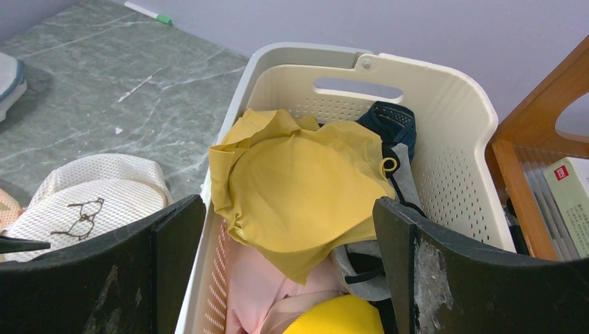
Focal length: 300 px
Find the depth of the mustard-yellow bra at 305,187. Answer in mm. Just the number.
267
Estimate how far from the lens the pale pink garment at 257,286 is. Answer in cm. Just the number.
25.5
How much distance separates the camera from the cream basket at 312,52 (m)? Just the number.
0.342
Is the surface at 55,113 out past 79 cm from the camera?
no
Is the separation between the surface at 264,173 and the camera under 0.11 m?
no
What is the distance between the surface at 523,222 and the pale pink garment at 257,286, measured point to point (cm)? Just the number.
25.9
